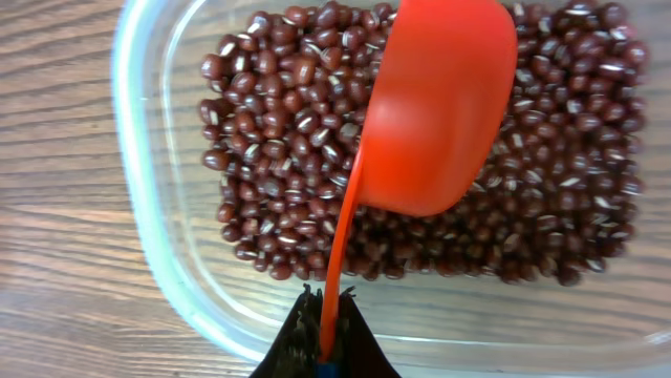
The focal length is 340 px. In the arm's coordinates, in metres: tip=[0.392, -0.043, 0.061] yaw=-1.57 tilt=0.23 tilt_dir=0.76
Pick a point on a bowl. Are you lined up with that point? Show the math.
Bowl: at (462, 324)
Going straight down, the gripper lands at: (344, 266)
Error right in the image ≈ 0.053 m
Error up in the image ≈ -0.048 m
Image right, in the arm's axes = (cos(yaw), sin(yaw)) = (cos(-1.57), sin(-1.57)) = (0.001, -1.000)
Image up, in the arm's axes = (-sin(yaw), cos(yaw)) = (1.000, 0.001)
Move = error right × image right + error up × image up = 0.053 × (0.001, -1.000) + (-0.048) × (1.000, 0.001) = (-0.048, -0.053) m
Goal = tip + move = (0.392, -0.043) + (-0.048, -0.053) = (0.344, -0.096) m
Length of the move = √((-0.048)² + (-0.053)²) = 0.072 m
Lined up (within 0.02 m)? 0.072 ≥ 0.02, so no
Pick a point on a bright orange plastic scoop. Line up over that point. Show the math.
Bright orange plastic scoop: at (436, 108)
Going straight down, the gripper lands at: (344, 266)
Error right in the image ≈ 0.025 m
Error up in the image ≈ 0.056 m
Image right, in the arm's axes = (cos(yaw), sin(yaw)) = (cos(-1.57), sin(-1.57)) = (0.001, -1.000)
Image up, in the arm's axes = (-sin(yaw), cos(yaw)) = (1.000, 0.001)
Move = error right × image right + error up × image up = 0.025 × (0.001, -1.000) + 0.056 × (1.000, 0.001) = (0.056, -0.025) m
Goal = tip + move = (0.392, -0.043) + (0.056, -0.025) = (0.448, -0.068) m
Length of the move = √(0.056² + (-0.025)²) = 0.061 m
Lined up to begin with (within 0.02 m)? 0.061 ≥ 0.02, so no
